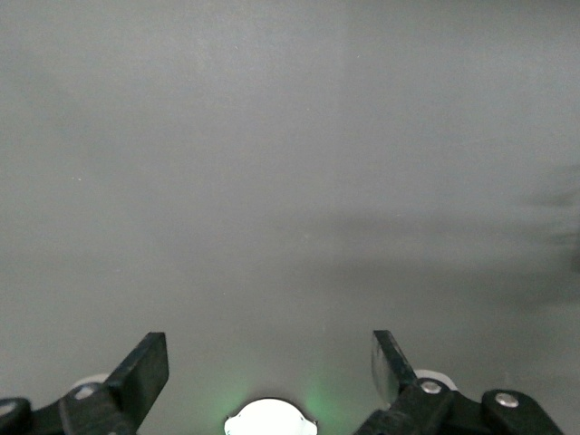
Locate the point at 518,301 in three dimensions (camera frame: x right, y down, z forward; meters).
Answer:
(0.404, 0.143, 0.623)

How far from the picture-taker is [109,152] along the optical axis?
0.565 metres

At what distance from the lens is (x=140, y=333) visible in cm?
65.8

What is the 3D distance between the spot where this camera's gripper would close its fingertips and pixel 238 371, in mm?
569

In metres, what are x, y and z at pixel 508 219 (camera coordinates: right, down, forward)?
(0.361, -0.003, 0.583)

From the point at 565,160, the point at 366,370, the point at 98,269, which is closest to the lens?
the point at 565,160

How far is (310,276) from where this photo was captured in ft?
2.029

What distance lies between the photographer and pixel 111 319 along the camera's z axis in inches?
25.58

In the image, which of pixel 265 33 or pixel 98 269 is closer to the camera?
pixel 265 33

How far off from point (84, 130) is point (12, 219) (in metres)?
0.213

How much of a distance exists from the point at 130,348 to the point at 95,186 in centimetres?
31.4

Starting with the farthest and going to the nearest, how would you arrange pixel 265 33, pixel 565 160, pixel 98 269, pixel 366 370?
pixel 366 370, pixel 98 269, pixel 565 160, pixel 265 33

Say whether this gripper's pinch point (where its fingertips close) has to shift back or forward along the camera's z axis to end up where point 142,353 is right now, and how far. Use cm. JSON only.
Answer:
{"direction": "back", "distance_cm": 3.5}

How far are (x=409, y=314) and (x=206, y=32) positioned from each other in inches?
22.62

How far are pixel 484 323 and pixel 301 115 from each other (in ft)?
1.621

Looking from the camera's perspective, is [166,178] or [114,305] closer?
[166,178]

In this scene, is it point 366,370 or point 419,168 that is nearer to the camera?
point 419,168

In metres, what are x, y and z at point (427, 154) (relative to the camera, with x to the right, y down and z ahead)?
(0.214, -0.106, 0.556)

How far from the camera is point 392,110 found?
538 mm

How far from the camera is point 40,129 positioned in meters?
0.557

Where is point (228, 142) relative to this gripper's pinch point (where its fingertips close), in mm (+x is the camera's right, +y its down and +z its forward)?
(-91, -187, 393)

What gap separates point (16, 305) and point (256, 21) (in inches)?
25.82

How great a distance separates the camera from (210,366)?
0.676m

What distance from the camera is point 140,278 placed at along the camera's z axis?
0.626 metres

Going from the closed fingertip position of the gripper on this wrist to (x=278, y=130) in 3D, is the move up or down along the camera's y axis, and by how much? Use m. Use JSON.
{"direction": "up", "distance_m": 0.205}

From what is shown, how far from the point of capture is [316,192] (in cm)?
57.6

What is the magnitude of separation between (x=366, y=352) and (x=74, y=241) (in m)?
0.563
